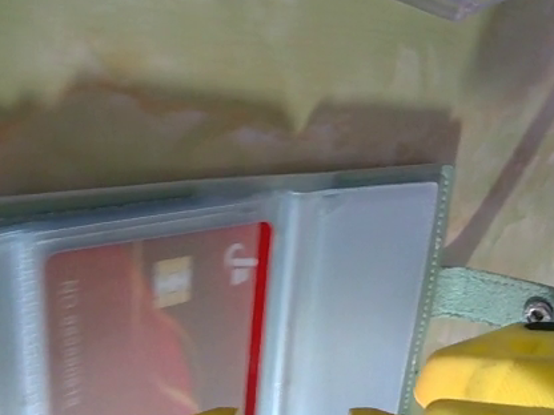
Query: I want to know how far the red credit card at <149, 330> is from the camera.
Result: I'd say 111 mm.
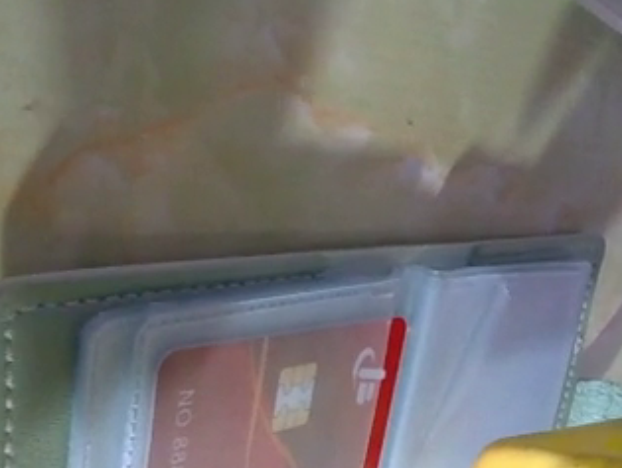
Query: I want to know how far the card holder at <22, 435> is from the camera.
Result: I'd say 96 mm.
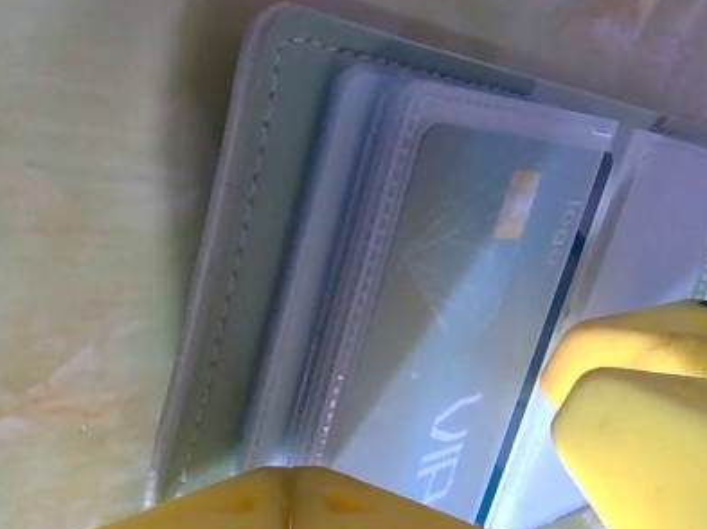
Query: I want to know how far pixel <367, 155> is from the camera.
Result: I'd say 84 mm.
